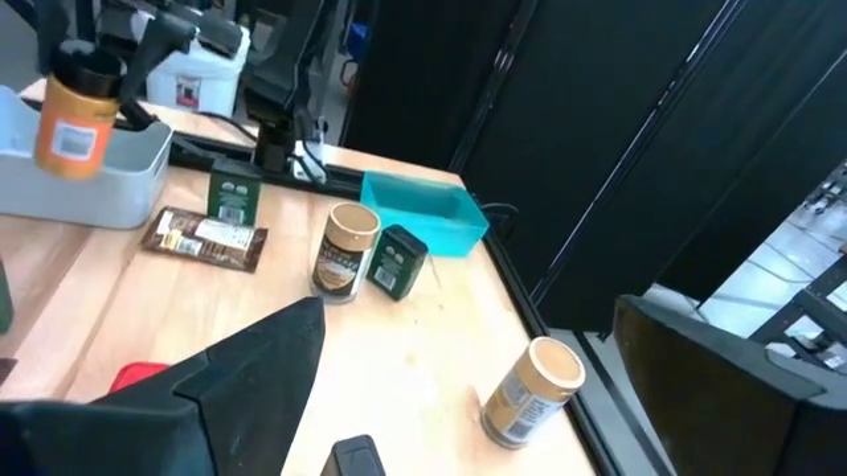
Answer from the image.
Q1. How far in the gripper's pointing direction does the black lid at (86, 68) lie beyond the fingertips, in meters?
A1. 0.25 meters.

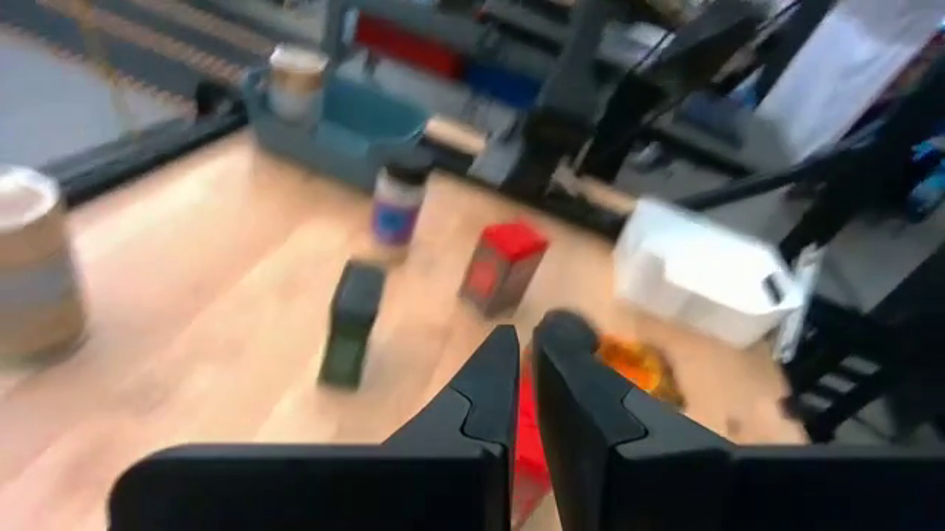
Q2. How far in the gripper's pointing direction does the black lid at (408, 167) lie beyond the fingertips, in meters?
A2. 0.34 meters.

